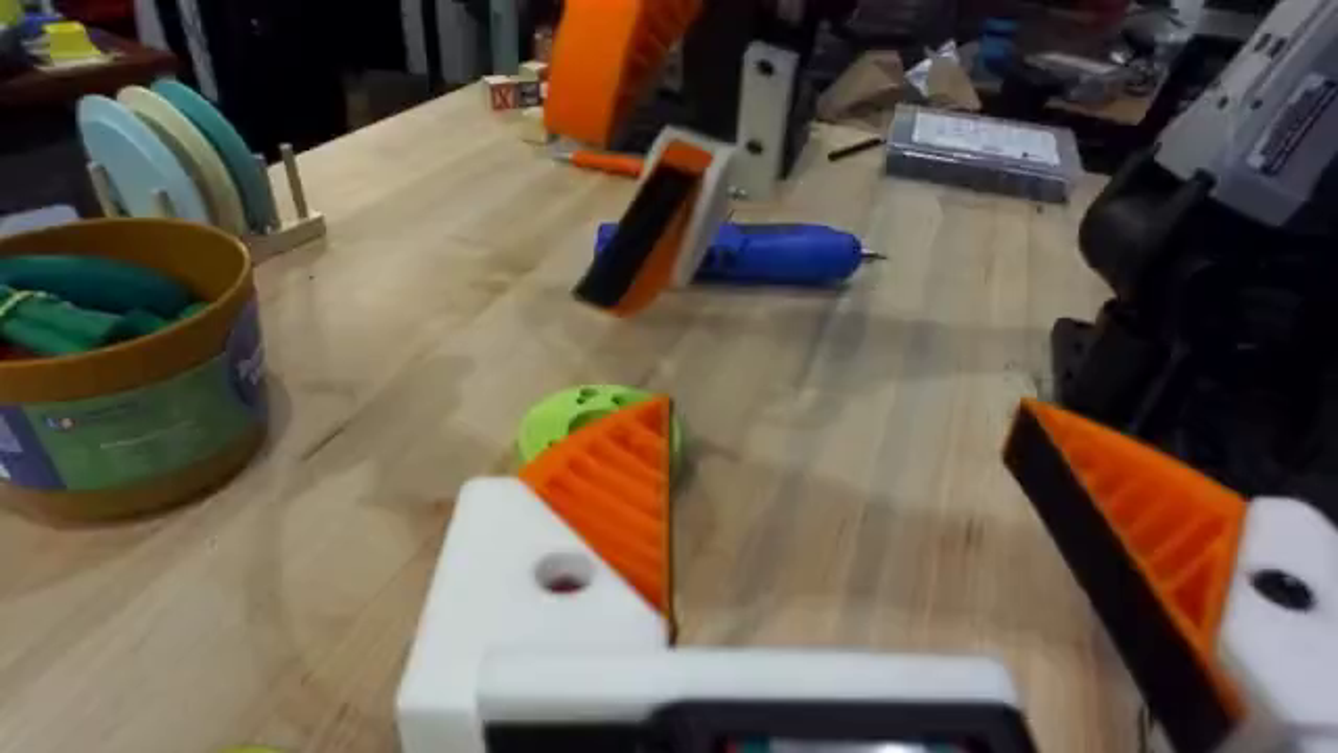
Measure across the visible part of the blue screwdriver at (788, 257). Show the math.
Actual size ≈ 4.5 cm
Endpoints: (788, 285), (790, 224)
Apparent size = √((790 − 788)² + (285 − 224)²) = 61 px
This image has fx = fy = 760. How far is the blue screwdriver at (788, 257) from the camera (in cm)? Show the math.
Depth = focal length × actual size / apparent size = 760 × 4.5 / 61 = 56.1 cm
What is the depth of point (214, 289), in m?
0.42
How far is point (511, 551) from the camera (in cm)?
13.2
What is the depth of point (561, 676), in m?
0.11
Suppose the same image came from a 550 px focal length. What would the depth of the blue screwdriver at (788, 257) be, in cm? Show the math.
Depth = focal length × actual size / apparent size = 550 × 4.5 / 61 = 40.6 cm
